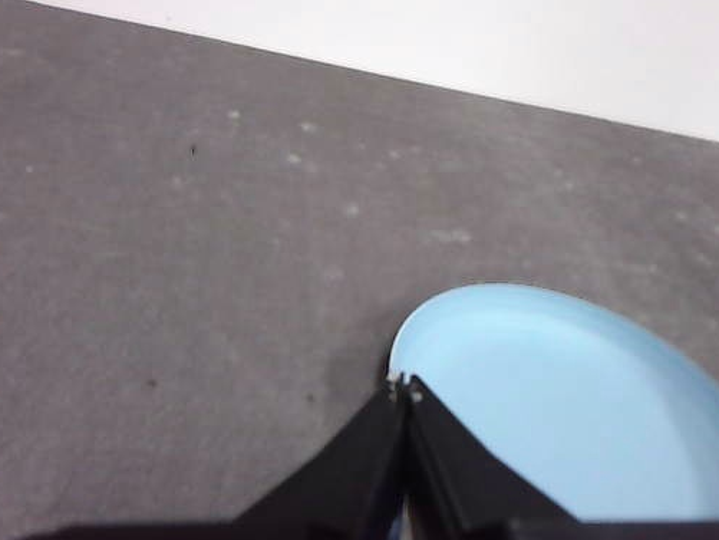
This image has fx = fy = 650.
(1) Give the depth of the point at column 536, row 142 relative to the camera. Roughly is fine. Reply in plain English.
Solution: About 0.72 m.
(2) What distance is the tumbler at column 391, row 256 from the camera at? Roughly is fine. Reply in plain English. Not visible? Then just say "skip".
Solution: skip
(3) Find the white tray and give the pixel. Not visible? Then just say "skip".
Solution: skip
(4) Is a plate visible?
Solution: Yes
